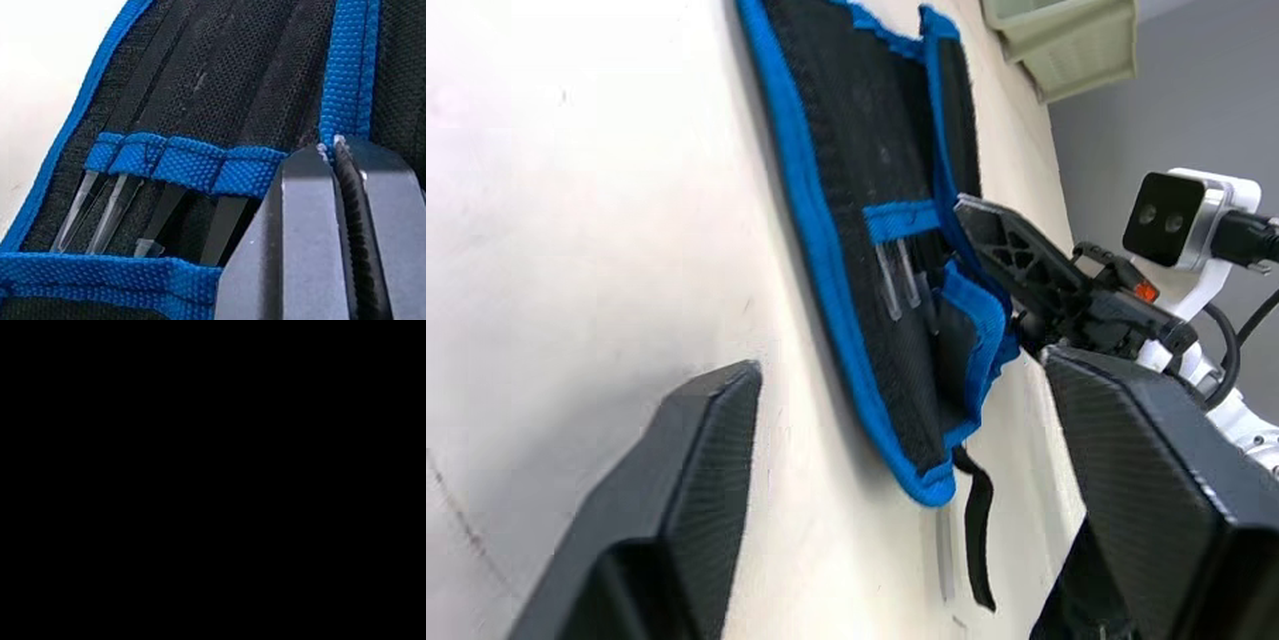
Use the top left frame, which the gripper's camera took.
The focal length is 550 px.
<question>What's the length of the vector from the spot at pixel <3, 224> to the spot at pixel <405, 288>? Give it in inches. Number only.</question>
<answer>6.0</answer>
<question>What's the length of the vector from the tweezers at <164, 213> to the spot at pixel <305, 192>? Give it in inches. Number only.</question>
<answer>2.2</answer>
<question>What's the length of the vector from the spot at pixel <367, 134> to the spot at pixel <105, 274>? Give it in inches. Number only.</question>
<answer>2.4</answer>
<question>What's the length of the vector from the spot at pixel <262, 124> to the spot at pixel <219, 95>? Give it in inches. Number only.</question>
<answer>0.7</answer>
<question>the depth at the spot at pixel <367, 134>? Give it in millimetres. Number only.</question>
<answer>103</answer>
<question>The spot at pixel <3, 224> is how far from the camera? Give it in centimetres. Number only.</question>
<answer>18.5</answer>
